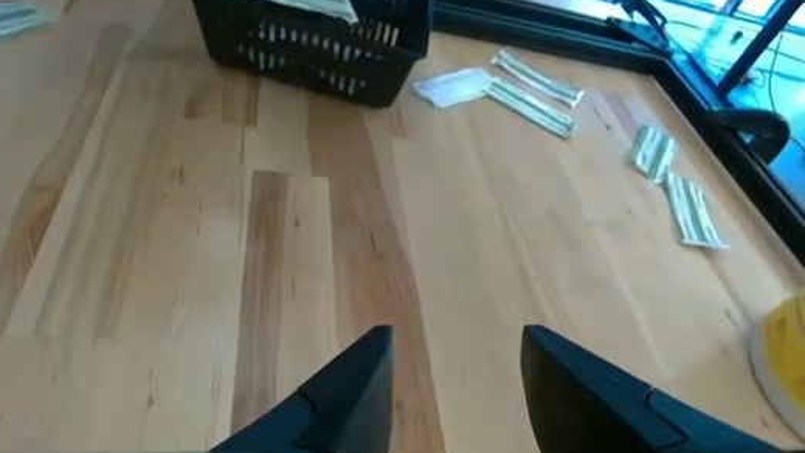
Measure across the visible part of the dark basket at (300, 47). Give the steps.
True size: about 14.8 cm
Opposite edges: (205, 39), (426, 47)
Size in the image = sqrt((426 - 205)^2 + (47 - 39)^2) = 221 px
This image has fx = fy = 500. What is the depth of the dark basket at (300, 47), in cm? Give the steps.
Distance from the camera = focal length * true size / size in the image = 500 * 14.8 / 221 = 33.5 cm
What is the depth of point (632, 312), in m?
0.301
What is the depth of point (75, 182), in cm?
25.2
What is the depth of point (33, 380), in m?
0.188
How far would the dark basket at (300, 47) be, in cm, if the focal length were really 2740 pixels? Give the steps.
Distance from the camera = focal length * true size / size in the image = 2740 * 14.8 / 221 = 183.5 cm
